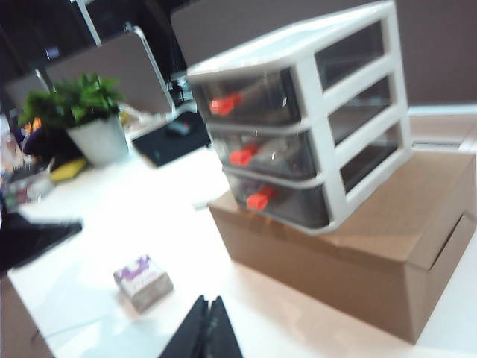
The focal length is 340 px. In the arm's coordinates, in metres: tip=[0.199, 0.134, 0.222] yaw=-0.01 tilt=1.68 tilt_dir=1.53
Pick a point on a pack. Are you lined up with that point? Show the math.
Pack: at (143, 281)
Spot straight below the gripper: below the picture
Gap right in the picture ≈ -0.172 m
Gap up in the picture ≈ 0.250 m
Picture right, in the arm's axes = (cos(yaw), sin(yaw)) = (cos(-0.01), sin(-0.01)) = (1.000, -0.010)
Picture up, in the arm's axes = (-sin(yaw), cos(yaw)) = (0.010, 1.000)
Move = gap right · picture right + gap up · picture up = -0.172 · (1.000, -0.010) + 0.250 · (0.010, 1.000) = (-0.169, 0.252) m
New position = tip + move = (0.199, 0.134) + (-0.169, 0.252) = (0.030, 0.386) m
Length of the move = √((-0.169)² + 0.252²) = 0.303 m
Lined up (within 0.02 m)? 0.303 ≥ 0.02, so no
